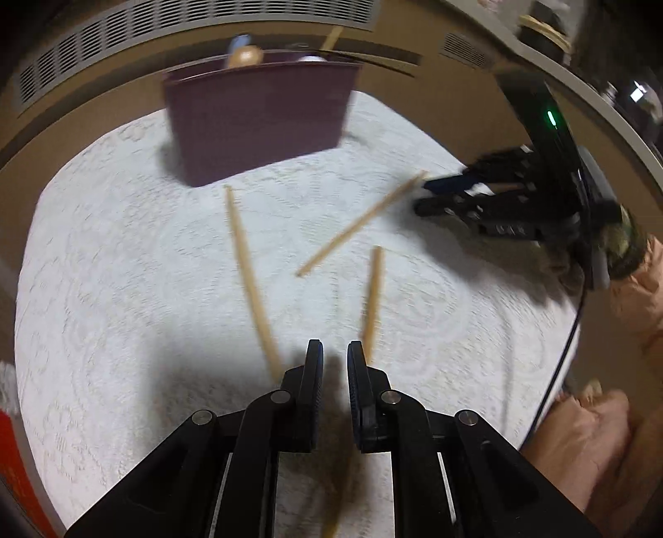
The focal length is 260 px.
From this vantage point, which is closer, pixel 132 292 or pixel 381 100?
pixel 132 292

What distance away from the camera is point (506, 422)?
138mm

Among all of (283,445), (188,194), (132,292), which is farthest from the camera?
(188,194)

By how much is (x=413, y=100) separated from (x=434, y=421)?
65.4 cm

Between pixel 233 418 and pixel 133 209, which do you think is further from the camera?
pixel 133 209

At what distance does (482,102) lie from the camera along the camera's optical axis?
54.7cm

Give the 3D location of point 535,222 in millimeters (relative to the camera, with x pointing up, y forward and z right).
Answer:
(36, 119, 127)

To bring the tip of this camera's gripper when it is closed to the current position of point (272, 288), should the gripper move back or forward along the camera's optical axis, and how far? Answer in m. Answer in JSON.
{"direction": "forward", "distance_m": 0.036}

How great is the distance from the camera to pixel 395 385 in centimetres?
14.6

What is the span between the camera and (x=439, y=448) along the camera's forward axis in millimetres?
63

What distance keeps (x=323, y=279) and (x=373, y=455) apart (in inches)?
4.73

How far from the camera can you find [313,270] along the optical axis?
17.9 cm

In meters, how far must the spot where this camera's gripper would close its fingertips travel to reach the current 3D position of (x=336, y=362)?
0.024

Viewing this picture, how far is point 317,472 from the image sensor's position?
4.41 inches

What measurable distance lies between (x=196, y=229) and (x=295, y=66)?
0.160m

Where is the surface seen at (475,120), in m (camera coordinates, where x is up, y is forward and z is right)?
(0.534, 0.630, 0.478)

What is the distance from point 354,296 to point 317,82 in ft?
0.633

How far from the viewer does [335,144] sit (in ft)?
0.850

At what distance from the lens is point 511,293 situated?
203 millimetres

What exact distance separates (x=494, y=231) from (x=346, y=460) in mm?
173

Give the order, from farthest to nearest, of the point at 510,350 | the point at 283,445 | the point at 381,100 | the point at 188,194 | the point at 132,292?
1. the point at 381,100
2. the point at 188,194
3. the point at 510,350
4. the point at 132,292
5. the point at 283,445

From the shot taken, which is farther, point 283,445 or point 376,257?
point 376,257

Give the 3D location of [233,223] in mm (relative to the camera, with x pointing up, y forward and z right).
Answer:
(45, 188, -79)

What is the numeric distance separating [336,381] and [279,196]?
15.7 cm

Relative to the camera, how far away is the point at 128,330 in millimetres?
130

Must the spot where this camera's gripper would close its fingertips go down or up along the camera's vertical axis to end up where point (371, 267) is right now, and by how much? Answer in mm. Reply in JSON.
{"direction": "up", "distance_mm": 44}

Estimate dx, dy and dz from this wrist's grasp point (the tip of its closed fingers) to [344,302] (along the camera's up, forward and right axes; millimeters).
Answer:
(20, 39, 8)
